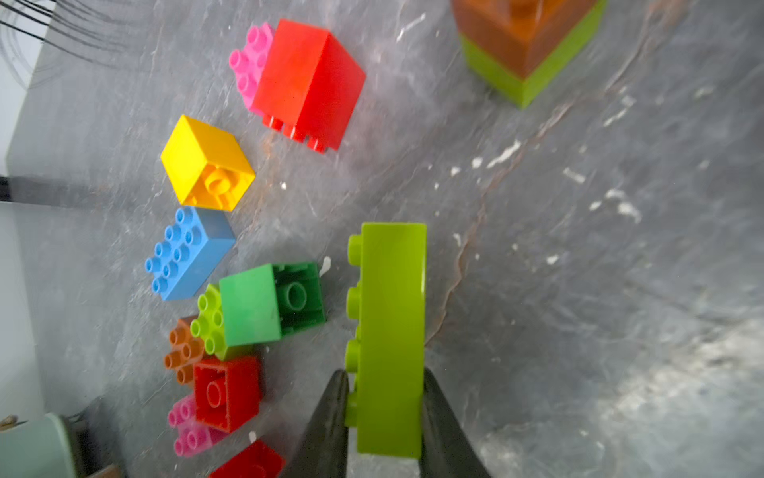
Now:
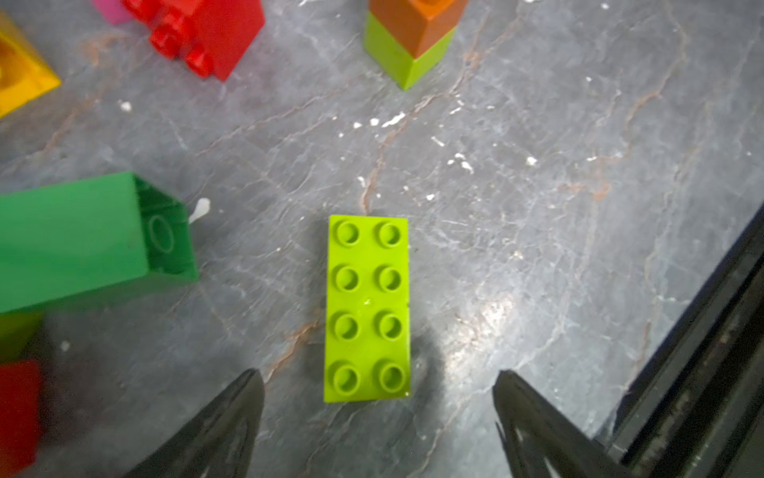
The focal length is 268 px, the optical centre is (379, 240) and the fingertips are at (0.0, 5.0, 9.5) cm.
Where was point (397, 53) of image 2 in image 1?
[502, 74]
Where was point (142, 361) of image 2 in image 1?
[299, 371]
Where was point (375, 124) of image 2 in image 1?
[477, 165]
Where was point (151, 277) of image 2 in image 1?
[284, 338]
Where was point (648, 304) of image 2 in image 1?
out of view
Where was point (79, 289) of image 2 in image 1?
[251, 343]
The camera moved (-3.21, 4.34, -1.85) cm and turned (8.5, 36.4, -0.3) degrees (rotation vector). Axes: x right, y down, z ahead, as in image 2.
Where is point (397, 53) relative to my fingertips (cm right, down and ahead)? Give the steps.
In image 1: (502, 74)
Lens distortion: small
Corrected for the turn = (502, 74) rotated by (-8.5, -36.4, 0.3) degrees = (322, 135)
Parallax in y = 135 − 53 = 82 px
Pixels from centre = 135 − 240 = -105 px
Depth = (focal length × move down − pixels from centre × move ahead) ÷ parallax = (268 × 4.34 − (-105) × (-1.85)) ÷ 82 = (1163.12 − 194.25) ÷ 82 = 968.87 ÷ 82 = 11.8 cm
Right of the camera ≈ 0.8 cm
Down from the camera ≈ -7.7 cm
Offset = (right, down, depth) − fingertips = (0.8, -7.7, 11.8) − (0.0, 5.0, 9.5) = (0.8, -12.7, 2.3) cm
If I closed now, would that point be between the fingertips? no
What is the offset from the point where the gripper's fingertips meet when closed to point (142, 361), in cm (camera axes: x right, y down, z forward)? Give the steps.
In image 1: (299, 371)
Lens distortion: small
Corrected for the turn = (299, 371) rotated by (-8.5, -36.4, 0.3) degrees = (-17, 535)
Parallax in y = 535 − 361 = 174 px
Pixels from centre = 535 − 240 = 295 px
Depth = (focal length × move down − pixels from centre × move ahead) ÷ parallax = (268 × 4.34 − 295 × (-1.85)) ÷ 174 = (1163.12 − (-545.75)) ÷ 174 = 1708.87 ÷ 174 = 9.8 cm
Right of the camera ≈ -8.7 cm
Down from the camera ≈ 4.2 cm
Offset = (right, down, depth) − fingertips = (-8.7, 4.2, 9.8) − (0.0, 5.0, 9.5) = (-8.7, -0.8, 0.3) cm
If I closed now, would that point be between the fingertips? no
